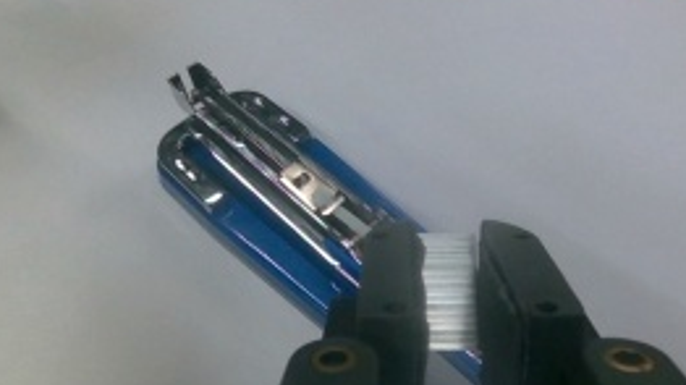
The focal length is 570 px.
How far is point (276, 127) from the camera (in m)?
0.235
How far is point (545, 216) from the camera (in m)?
0.223
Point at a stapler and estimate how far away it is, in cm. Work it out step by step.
Pixel: (244, 216)
Edge pixels: (215, 236), (308, 130)
Span in the image = sqrt((308 - 215)^2 + (236 - 130)^2) = 141 px
Actual span: about 5.7 cm
Distance = focal length * actual span / span in the image = 570 * 5.7 / 141 = 23.0 cm
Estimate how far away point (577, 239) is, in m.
0.216
